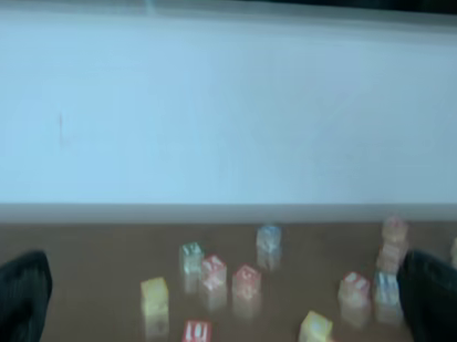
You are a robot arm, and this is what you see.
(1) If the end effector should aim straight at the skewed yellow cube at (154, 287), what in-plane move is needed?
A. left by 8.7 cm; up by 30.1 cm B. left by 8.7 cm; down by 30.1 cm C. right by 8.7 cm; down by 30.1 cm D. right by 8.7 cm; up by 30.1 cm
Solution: B
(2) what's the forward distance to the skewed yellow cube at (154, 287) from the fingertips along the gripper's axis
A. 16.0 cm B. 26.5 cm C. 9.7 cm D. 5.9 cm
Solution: B
